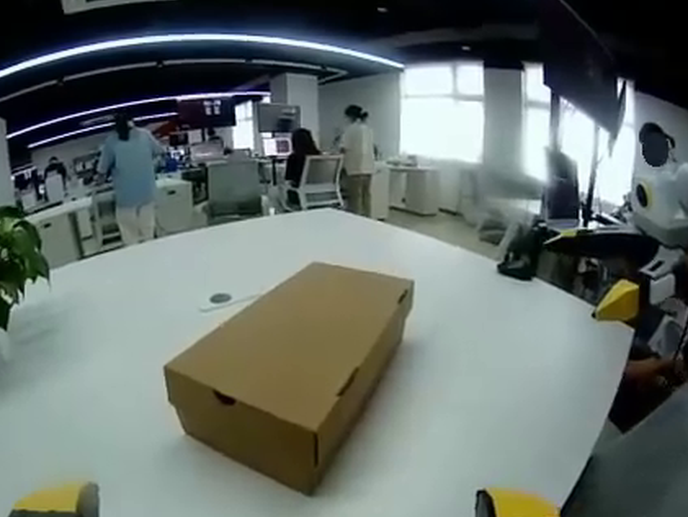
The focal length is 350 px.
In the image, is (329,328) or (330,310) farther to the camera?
(330,310)

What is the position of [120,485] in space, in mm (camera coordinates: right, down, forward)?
(-205, 203, 216)

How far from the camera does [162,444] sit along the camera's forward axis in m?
0.275

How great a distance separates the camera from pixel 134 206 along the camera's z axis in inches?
94.03

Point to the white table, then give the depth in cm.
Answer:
[44, 445], 23.3 cm

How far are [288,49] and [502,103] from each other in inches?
122.48

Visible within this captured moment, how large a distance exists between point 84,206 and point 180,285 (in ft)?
8.687

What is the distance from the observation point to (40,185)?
3826mm

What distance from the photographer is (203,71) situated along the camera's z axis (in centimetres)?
486.8

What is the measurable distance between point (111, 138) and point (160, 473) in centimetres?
280.4

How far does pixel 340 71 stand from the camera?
5570 mm

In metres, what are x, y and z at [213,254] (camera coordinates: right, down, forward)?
(-0.330, -0.018, 0.836)

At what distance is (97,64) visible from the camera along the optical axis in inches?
127.89

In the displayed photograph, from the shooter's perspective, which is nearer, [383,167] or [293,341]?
[293,341]

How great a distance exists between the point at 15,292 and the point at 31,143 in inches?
254.45

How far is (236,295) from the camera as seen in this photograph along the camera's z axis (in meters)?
0.613

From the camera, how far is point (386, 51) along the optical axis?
15.214 feet

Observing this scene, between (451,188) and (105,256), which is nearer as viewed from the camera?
(105,256)

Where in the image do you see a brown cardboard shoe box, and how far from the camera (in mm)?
[293,364], 280 mm
